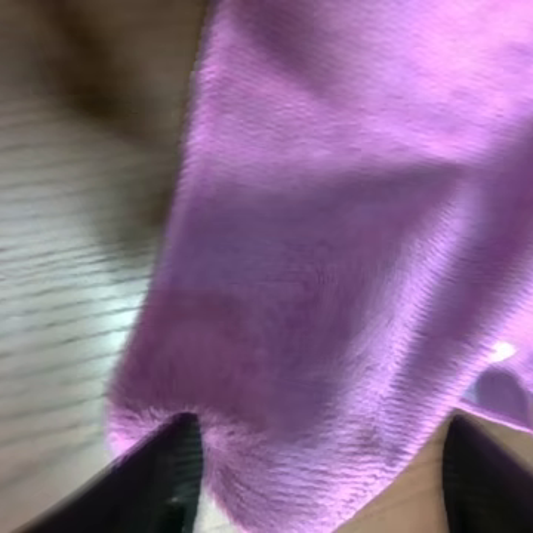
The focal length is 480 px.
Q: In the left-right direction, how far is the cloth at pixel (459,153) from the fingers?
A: right 53 millimeters
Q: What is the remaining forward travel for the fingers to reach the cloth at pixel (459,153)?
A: around 108 millimeters
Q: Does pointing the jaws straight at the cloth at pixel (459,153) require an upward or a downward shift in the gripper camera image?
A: up
